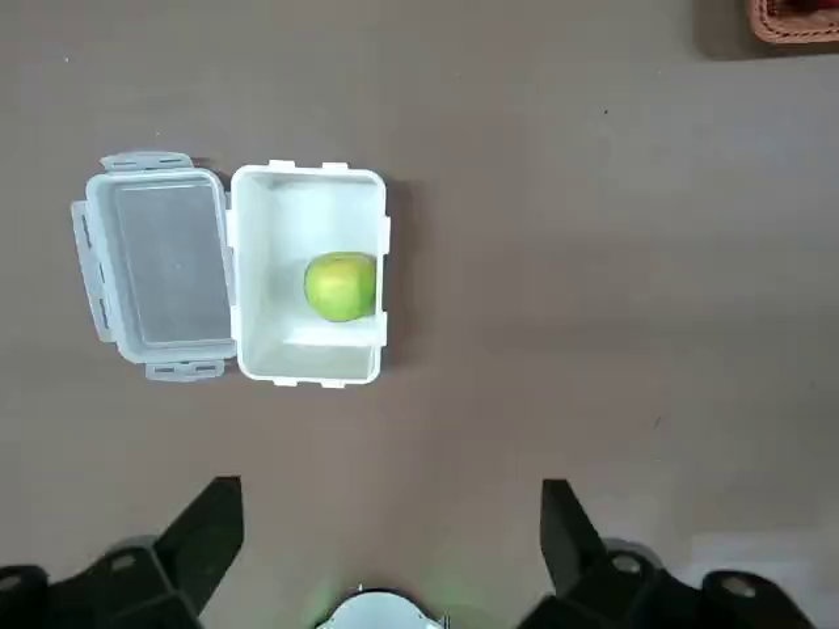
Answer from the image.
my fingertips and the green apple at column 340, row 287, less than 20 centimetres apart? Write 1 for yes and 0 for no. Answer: 0
